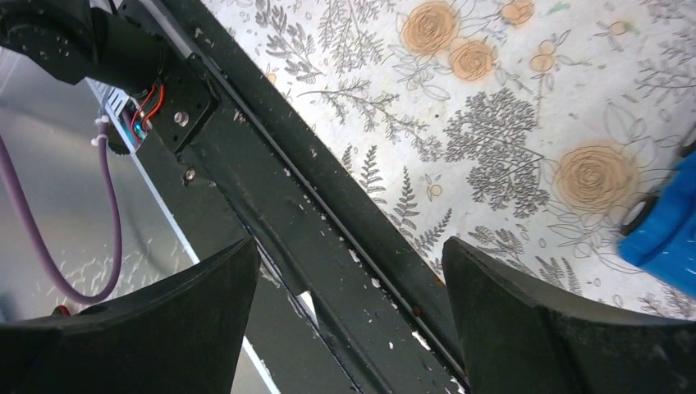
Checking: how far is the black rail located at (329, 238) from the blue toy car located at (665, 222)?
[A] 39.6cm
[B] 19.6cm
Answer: B
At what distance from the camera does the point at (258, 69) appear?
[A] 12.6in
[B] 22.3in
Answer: A
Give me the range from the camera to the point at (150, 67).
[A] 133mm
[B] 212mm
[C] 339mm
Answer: C
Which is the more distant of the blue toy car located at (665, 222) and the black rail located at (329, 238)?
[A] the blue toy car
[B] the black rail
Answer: B
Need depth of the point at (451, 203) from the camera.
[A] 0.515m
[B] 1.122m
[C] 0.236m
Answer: C
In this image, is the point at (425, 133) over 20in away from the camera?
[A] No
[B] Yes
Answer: A
